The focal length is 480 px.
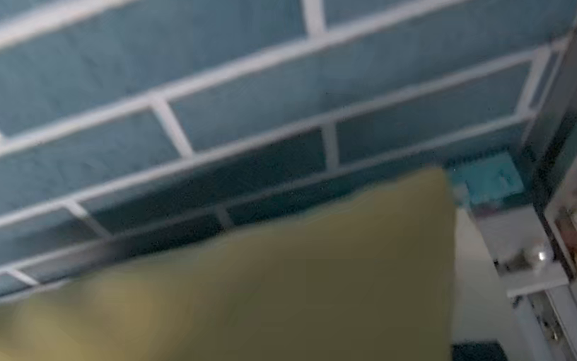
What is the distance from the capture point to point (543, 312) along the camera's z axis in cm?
23.5

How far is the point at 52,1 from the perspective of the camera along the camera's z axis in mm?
143

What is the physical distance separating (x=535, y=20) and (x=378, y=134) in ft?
0.236

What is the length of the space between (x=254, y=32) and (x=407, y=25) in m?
0.058

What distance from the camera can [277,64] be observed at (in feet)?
0.610

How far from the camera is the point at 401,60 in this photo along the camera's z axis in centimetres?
20.2

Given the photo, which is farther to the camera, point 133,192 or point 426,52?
point 133,192

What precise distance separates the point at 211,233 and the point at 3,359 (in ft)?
0.474

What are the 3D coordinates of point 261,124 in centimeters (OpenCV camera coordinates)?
(-1.3, -2.1, 21.0)

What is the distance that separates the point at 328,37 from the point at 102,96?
8.5 cm

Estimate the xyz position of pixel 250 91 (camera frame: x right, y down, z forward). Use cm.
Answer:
(-1.6, -3.1, 19.3)

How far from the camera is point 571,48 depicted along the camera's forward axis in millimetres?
219

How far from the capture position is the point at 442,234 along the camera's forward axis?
99 millimetres

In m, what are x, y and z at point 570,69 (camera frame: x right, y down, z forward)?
(0.119, -0.042, 0.225)

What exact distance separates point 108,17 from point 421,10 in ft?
0.357

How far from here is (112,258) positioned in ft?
0.863

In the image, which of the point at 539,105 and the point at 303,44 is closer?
the point at 303,44

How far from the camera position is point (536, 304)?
237 mm

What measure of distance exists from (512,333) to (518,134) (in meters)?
0.101

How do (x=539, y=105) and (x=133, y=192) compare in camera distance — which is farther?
(x=539, y=105)

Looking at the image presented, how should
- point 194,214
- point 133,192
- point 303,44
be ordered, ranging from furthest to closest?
point 194,214 → point 133,192 → point 303,44

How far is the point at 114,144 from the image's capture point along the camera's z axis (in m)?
0.195

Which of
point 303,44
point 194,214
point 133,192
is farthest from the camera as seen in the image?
point 194,214
